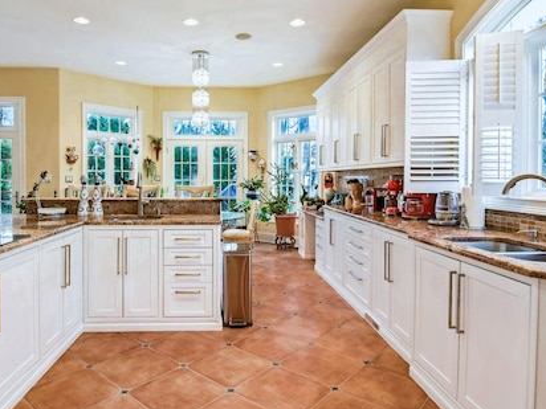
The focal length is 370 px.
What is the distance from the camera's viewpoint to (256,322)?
10.8 feet

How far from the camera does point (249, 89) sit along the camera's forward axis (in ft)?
24.0

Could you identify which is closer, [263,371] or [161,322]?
[263,371]

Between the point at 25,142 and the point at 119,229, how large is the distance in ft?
13.0

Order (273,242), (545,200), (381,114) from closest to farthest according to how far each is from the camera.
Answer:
(545,200)
(381,114)
(273,242)

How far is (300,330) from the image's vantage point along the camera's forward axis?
125 inches

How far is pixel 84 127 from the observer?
19.4 feet

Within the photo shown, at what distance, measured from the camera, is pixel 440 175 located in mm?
3087

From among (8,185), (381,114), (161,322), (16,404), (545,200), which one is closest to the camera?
(16,404)

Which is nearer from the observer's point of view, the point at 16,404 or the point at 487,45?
the point at 16,404

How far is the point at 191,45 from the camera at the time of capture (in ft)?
15.8

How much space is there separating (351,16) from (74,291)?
12.6 feet

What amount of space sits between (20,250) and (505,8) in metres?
3.44

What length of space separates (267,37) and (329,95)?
121cm

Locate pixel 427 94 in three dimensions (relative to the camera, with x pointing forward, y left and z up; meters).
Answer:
(3.03, -1.16, 0.85)

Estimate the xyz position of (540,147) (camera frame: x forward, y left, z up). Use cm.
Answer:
(259, -165, 37)

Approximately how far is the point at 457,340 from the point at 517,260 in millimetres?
564

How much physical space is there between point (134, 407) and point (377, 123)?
3126mm

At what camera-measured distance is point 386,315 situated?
10.0ft

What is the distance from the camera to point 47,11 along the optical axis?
358 centimetres

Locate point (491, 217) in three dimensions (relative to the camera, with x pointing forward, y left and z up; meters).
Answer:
(2.73, -1.43, -0.08)

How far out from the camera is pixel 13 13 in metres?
3.59

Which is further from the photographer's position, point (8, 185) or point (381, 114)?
point (8, 185)
